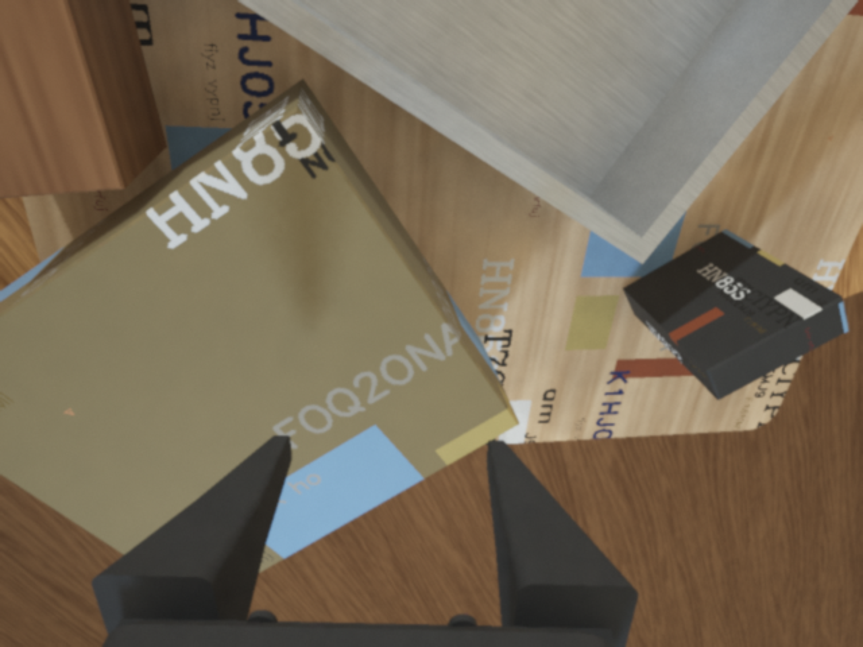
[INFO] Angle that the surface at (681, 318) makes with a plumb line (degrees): 0
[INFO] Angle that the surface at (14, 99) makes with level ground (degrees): 0
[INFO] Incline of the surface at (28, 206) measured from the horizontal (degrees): 4
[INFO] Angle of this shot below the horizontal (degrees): 59
